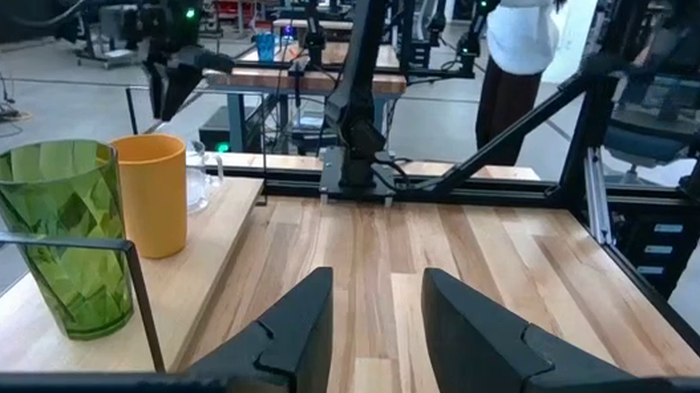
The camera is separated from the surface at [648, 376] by 0.420 m.
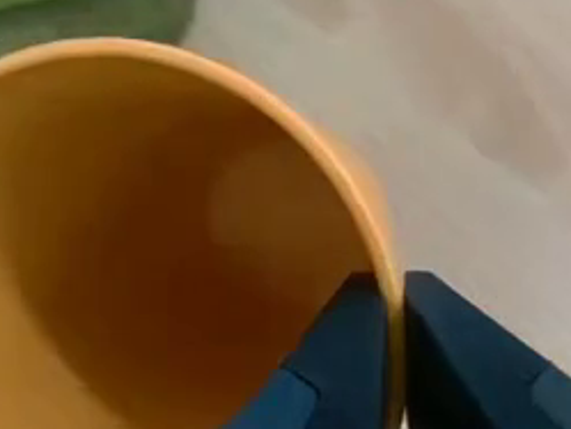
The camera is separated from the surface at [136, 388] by 0.145 m.
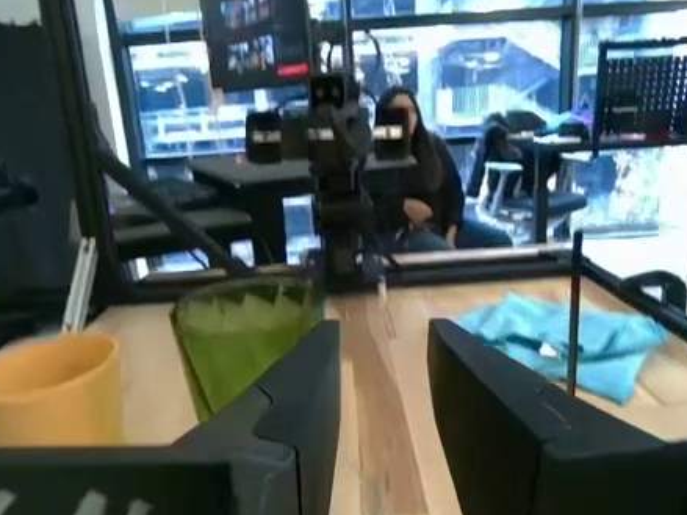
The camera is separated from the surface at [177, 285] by 0.818 m.
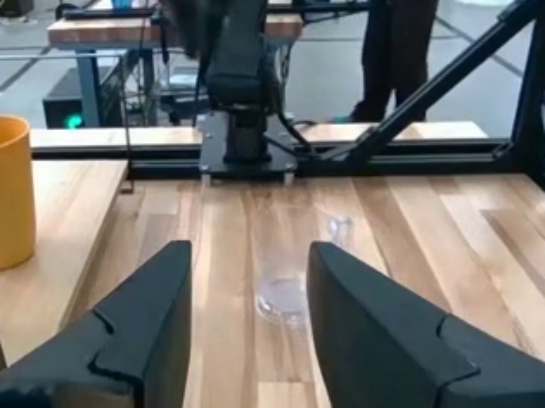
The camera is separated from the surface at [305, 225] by 0.652 m.
